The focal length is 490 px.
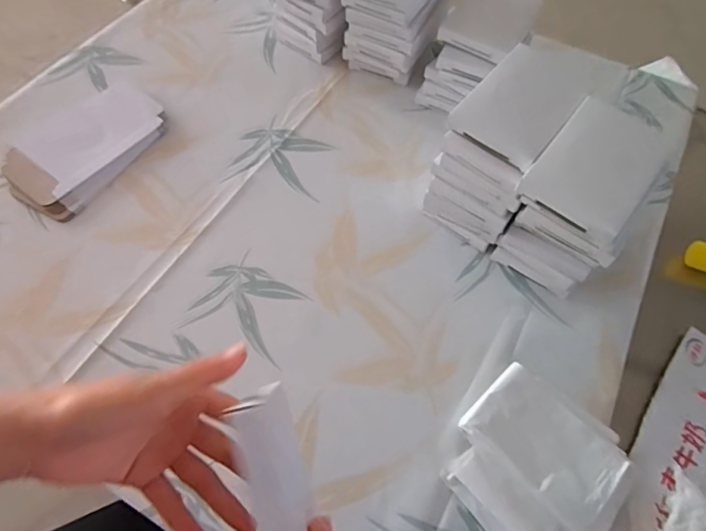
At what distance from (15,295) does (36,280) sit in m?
0.023

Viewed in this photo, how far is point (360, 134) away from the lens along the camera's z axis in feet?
2.042

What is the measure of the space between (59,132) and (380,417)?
1.650 feet

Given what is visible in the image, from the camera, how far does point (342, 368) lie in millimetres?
466

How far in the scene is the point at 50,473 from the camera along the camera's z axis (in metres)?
0.274

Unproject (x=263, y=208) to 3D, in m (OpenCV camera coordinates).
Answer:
(-0.103, -0.065, 0.558)

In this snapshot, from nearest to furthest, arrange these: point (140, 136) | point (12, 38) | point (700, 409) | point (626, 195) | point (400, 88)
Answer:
1. point (626, 195)
2. point (700, 409)
3. point (140, 136)
4. point (400, 88)
5. point (12, 38)

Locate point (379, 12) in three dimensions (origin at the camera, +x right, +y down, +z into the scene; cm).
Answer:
(3.1, -29.2, 56.4)

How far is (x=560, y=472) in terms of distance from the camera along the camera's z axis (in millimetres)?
418

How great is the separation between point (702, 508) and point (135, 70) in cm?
78.9

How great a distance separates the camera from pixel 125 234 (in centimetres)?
53.4

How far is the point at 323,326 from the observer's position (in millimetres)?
486

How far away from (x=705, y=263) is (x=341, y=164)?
43.2cm

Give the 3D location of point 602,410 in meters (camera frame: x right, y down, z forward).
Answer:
(0.235, 0.136, 0.458)

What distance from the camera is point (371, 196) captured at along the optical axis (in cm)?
57.5

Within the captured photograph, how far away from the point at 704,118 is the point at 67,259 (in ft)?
2.844

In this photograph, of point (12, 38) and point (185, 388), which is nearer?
point (185, 388)

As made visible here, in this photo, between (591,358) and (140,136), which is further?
(140,136)

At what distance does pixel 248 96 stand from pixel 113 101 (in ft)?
0.555

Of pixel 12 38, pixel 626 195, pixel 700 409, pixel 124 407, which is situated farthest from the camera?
pixel 12 38

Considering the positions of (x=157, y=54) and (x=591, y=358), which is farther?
(x=157, y=54)

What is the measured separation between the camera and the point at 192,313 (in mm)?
487

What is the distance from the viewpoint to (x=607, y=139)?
1.384 ft
